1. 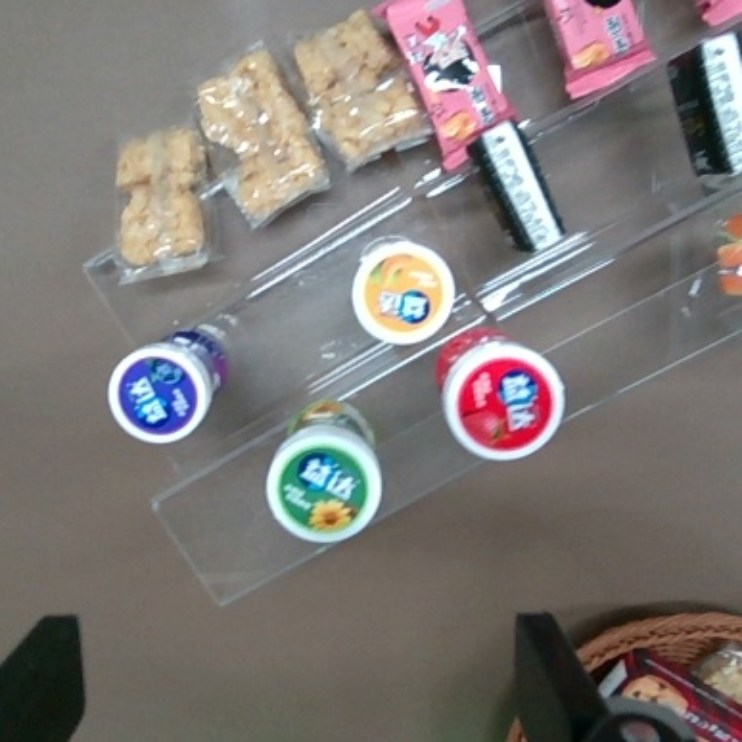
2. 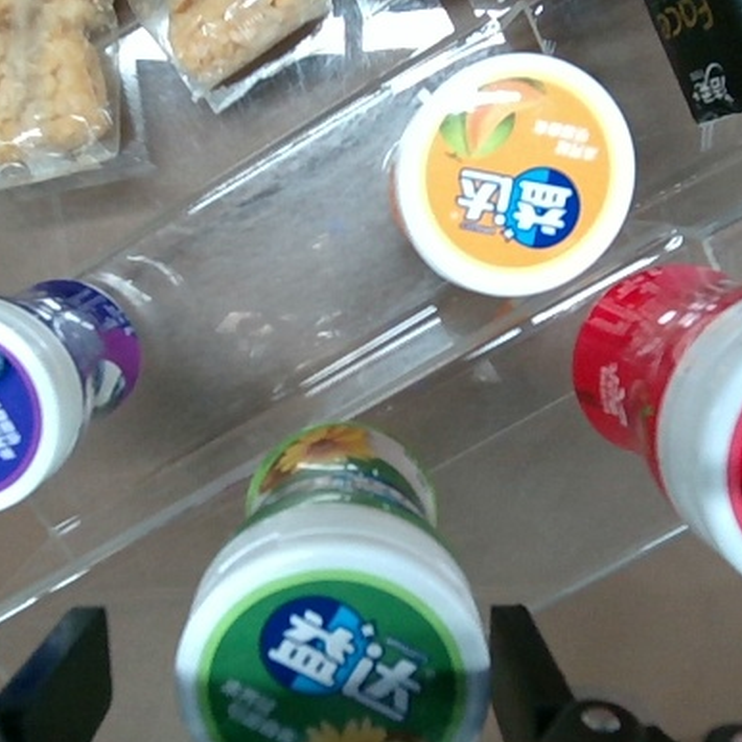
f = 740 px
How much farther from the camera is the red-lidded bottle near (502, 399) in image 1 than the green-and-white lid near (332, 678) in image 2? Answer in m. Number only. 0.221
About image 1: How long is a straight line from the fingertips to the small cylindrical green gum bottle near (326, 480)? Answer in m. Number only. 0.198
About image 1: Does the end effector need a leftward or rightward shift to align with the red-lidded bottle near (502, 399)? right
